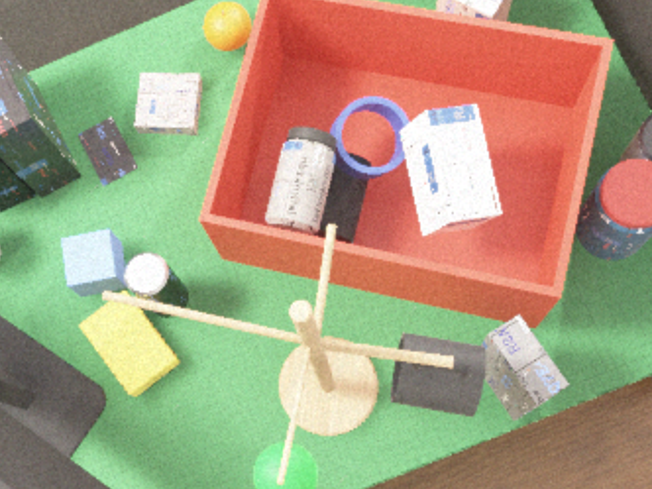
**I need the actual distance from the jar at (625, 209) to the box at (6, 105), not the on-screen one. A rough figure will do.**
28 inches

**Can you tell how far the jar at (625, 209) is from the camera? A rough figure will do.**
43 inches

**Estimate how far from the lens the spot at pixel (380, 103) is. A rough figure will do.**
46 inches

**how far is it the spot at pixel (110, 160) to the spot at pixel (380, 103)
A rough figure will do.**
15 inches

**Could you estimate how far the spot at pixel (505, 264) is from the camera? A rough figure will do.**
48 inches

